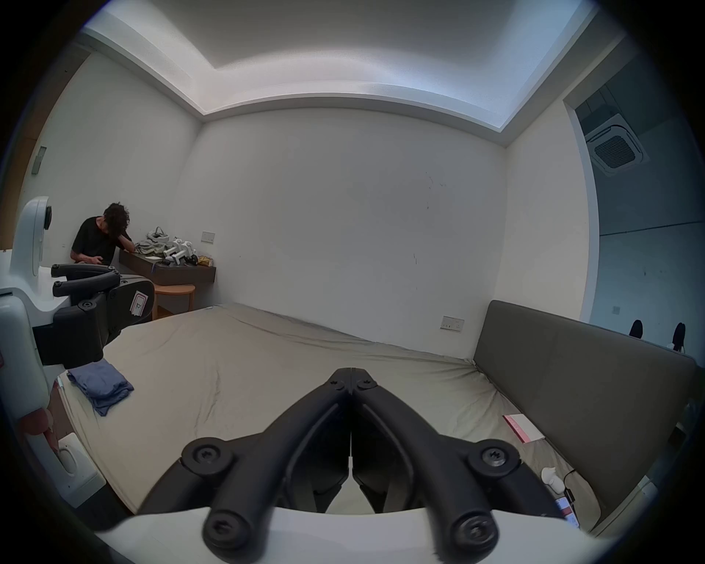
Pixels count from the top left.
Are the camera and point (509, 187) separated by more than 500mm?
yes

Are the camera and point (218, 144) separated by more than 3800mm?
no

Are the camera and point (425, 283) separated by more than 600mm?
yes

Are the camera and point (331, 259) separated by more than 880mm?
yes

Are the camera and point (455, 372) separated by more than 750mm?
yes

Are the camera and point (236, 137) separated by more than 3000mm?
no

